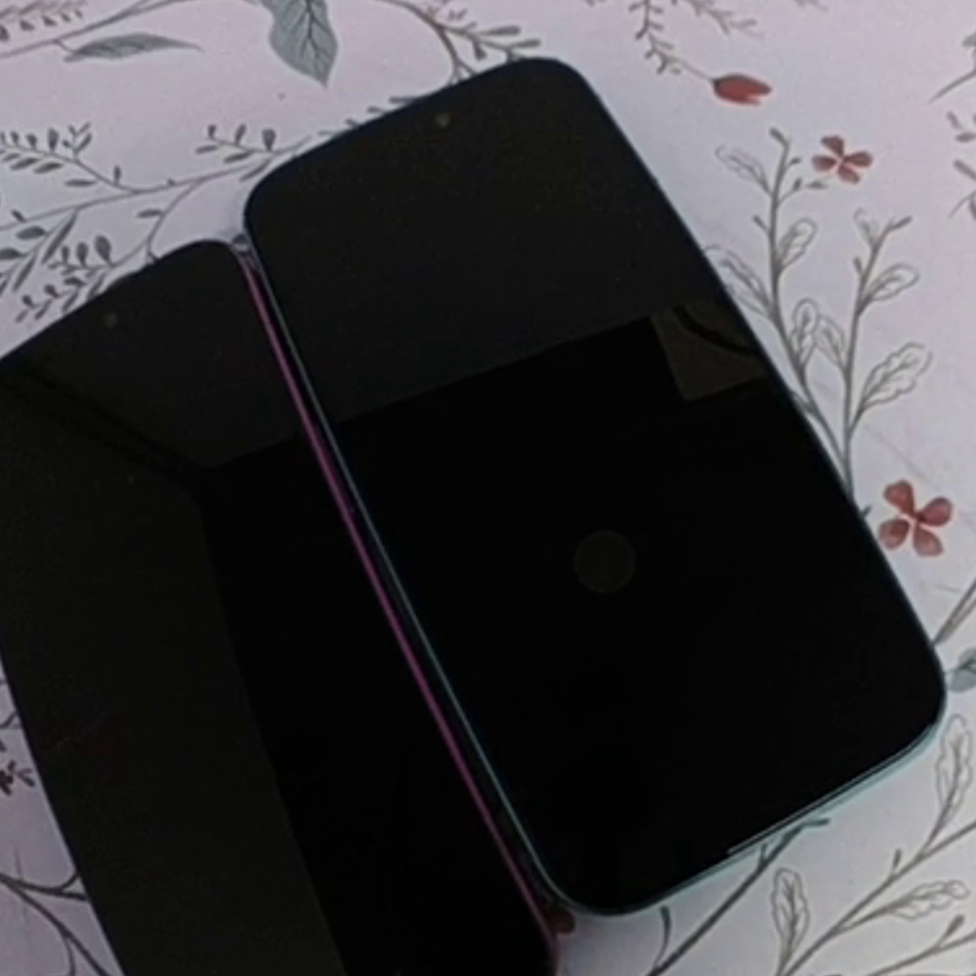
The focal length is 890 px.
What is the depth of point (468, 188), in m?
0.15
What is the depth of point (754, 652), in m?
0.13
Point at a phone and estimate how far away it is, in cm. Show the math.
Location: (658, 608)
Edges: (388, 578), (769, 365)
Apparent span = sqrt((769 - 388)**2 + (578 - 365)**2) = 436 px
Physical span ~ 7.1 cm
Distance = focal length * physical span / apparent span = 890 * 7.1 / 436 = 14.5 cm
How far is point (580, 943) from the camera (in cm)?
13.3
